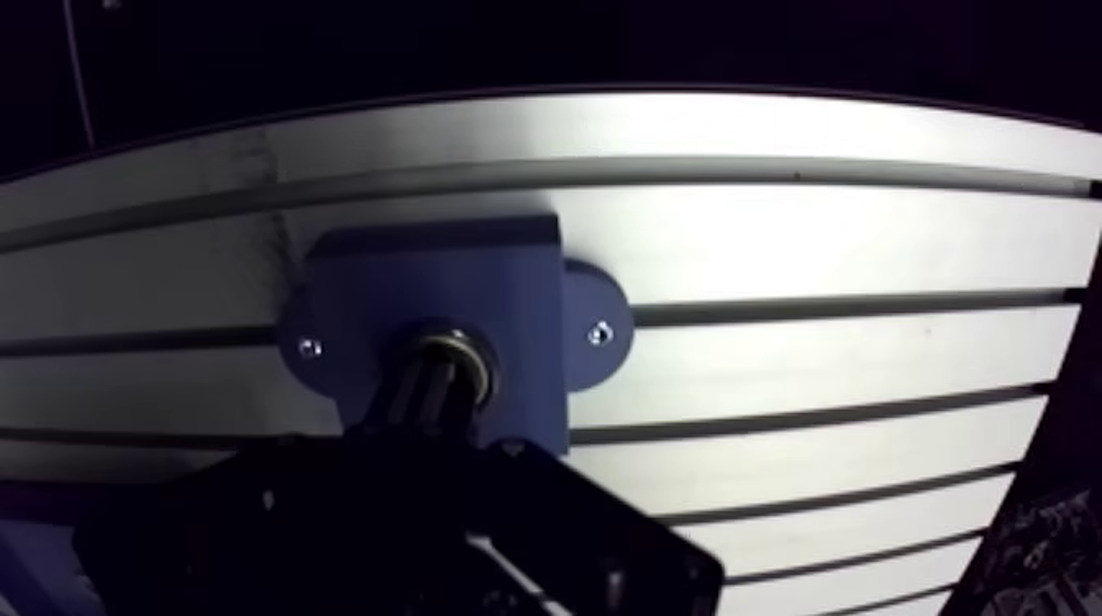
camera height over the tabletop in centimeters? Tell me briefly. The camera is at 18.5 centimeters.
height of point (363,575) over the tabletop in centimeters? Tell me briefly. It's 12.7 centimeters up.
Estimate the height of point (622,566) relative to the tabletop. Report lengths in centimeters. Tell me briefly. It's 12.0 centimeters up.
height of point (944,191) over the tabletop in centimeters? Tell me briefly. It's 0.0 centimeters up.
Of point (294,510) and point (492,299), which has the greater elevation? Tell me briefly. It's point (294,510).
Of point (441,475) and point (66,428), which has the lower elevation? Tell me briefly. Point (66,428) is lower.
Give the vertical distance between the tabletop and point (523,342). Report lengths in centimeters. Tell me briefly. Its height is 2.6 centimeters.
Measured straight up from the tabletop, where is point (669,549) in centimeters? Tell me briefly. Its height is 11.7 centimeters.
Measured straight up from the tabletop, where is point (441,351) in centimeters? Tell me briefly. Its height is 3.2 centimeters.
